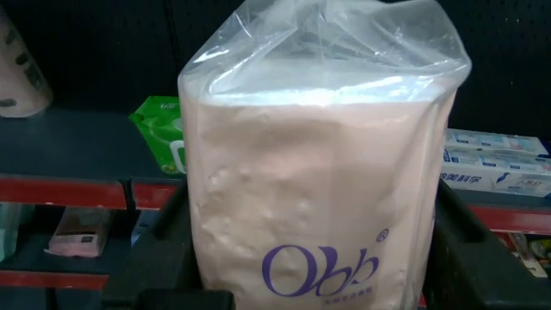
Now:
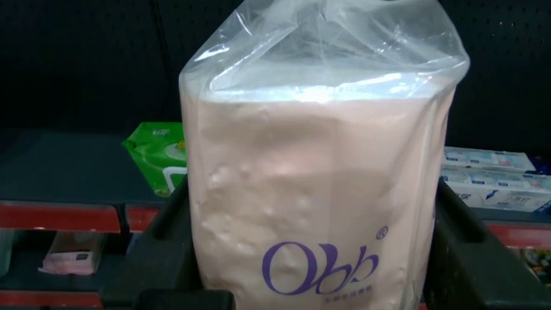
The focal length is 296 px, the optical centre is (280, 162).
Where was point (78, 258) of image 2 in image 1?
[83, 240]
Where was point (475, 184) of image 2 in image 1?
[486, 166]
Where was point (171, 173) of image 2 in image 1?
[178, 147]
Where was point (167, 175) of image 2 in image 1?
[174, 149]
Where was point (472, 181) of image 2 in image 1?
[483, 163]
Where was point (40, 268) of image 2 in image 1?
[46, 250]
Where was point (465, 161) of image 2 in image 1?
[476, 144]
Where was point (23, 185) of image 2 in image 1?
[30, 160]
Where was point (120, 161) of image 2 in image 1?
[127, 139]
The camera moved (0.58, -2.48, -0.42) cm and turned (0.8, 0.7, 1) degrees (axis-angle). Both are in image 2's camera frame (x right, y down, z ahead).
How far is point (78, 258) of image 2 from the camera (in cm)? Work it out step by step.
Match in image 1: (83, 240)
Lens distortion: small
Without the rotation = (83, 240) rotated by (-0.8, -0.7, -1) degrees = (78, 249)
Disparity in y = 249 - 258 = -9 px, too small to triangulate
Depth: about 73.3 cm
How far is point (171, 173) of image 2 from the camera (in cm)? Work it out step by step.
Match in image 1: (178, 147)
Lens distortion: small
Without the rotation = (178, 147) rotated by (-0.8, -0.7, -1) degrees = (174, 153)
Disparity in y = 153 - 173 = -20 px
Pixels from centre = 153 - 162 = -9 px
Depth = (focal length * move down - pixels from centre * move ahead) / disparity = (296 * (-2.48) - (-9) * (-0.42)) / (-20) = (-734.08 - 3.78) / (-20) = -737.86 / (-20) = 36.9 cm
